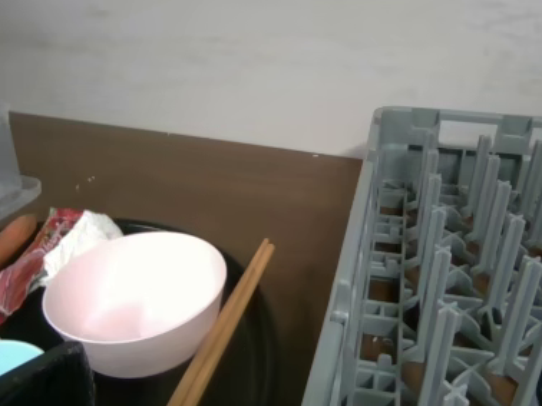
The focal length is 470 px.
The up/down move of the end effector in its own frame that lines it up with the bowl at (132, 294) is 15 cm down.
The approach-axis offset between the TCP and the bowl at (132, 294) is 23 cm.
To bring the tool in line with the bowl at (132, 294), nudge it left.
